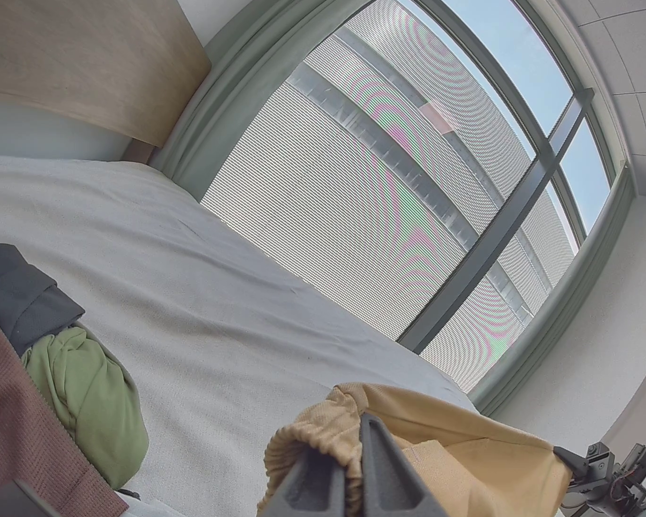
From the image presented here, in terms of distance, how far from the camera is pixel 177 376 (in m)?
0.236

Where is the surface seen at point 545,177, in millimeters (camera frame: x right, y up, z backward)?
(1400, 571, -1176)

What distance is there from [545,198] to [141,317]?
208.0 centimetres

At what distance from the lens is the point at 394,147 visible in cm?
114.0

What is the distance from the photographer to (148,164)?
34.27 inches

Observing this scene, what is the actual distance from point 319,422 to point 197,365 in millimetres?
271

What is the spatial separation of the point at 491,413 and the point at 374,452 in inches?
84.27

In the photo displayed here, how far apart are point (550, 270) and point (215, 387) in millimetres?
2166

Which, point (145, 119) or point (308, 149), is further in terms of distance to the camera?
point (308, 149)

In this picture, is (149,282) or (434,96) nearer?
(149,282)

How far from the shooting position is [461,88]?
111.1 cm

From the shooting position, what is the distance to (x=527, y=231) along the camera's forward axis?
128.9 centimetres

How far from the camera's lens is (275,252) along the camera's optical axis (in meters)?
1.148

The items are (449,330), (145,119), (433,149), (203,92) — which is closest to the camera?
(145,119)

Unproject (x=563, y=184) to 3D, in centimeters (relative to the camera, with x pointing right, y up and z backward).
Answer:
(172.6, 60.2, -126.9)

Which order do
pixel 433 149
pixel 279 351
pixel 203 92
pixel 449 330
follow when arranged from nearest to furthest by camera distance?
pixel 279 351 < pixel 203 92 < pixel 433 149 < pixel 449 330

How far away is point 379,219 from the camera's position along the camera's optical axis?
121.1 cm

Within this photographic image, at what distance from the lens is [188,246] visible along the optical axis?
0.544 meters

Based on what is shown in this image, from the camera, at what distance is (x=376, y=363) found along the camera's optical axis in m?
0.704

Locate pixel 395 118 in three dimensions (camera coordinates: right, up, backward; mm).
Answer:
(343, 701, -1108)

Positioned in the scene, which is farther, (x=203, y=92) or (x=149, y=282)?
(x=203, y=92)

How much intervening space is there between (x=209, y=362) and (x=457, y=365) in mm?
1647

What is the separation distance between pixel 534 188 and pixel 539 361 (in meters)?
1.290
